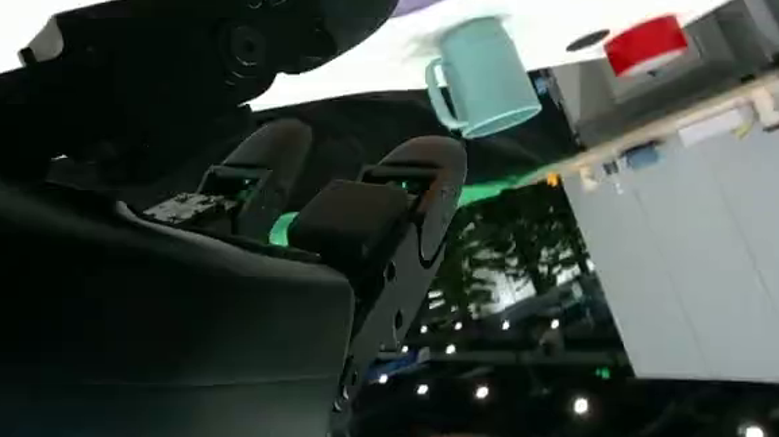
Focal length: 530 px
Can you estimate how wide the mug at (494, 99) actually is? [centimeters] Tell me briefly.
The mug at (494, 99) is roughly 8.7 cm across.
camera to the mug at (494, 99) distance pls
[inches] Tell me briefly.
The mug at (494, 99) appears at a camera distance of 18.2 in.
